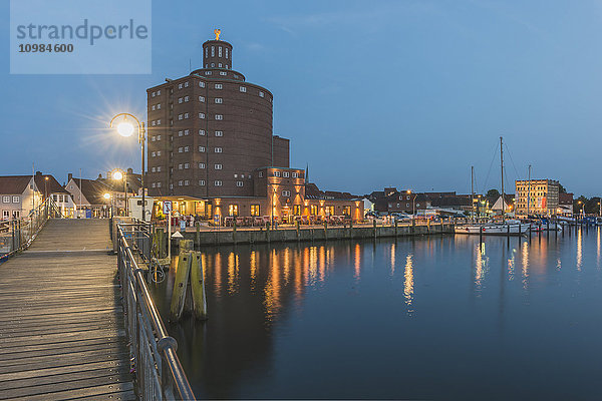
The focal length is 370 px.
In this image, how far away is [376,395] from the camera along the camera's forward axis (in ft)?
38.0

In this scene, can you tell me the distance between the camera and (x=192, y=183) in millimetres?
67875

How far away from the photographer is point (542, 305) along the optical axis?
2252 centimetres

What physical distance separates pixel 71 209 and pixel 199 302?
5905 centimetres

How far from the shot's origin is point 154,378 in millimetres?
3969

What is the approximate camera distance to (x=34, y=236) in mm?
19516

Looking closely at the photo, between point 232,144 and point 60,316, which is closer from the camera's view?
point 60,316

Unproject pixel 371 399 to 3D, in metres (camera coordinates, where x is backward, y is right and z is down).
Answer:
(-11.34, 2.17, 6.12)

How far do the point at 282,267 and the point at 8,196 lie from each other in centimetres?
6407

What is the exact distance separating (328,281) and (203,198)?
3864 cm

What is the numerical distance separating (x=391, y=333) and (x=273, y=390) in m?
7.24

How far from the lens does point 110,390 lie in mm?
5449

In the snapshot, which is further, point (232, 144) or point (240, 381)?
point (232, 144)

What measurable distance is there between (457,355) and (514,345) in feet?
10.8

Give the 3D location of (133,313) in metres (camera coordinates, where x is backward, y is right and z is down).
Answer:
(-6.29, -2.85, 1.92)

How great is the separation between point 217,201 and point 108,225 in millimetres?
33743

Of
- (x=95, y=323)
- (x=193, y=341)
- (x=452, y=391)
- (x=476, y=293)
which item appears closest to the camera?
(x=95, y=323)

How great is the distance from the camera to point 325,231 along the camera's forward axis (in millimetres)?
53125

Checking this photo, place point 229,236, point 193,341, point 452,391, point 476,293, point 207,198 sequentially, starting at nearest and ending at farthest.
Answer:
point 452,391 → point 193,341 → point 476,293 → point 229,236 → point 207,198

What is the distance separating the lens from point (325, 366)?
13531 millimetres

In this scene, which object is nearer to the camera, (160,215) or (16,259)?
(16,259)

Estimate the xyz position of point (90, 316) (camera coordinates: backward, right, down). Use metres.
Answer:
(-7.96, -4.54, 2.50)

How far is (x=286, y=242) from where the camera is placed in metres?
49.9
